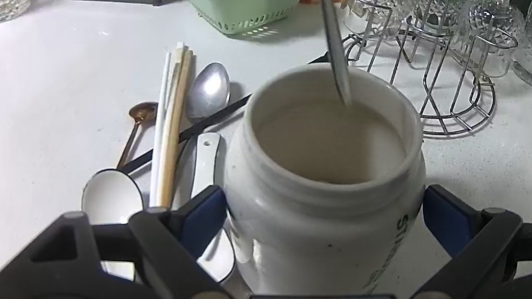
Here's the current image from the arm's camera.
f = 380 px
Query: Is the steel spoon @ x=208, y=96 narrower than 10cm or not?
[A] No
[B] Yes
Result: [B] Yes
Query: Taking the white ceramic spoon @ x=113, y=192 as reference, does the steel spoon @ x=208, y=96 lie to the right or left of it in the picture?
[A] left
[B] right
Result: [B] right
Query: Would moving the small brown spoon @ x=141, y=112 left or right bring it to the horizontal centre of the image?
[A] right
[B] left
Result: [A] right
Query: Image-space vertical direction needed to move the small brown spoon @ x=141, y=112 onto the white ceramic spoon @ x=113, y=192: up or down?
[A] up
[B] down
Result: [B] down
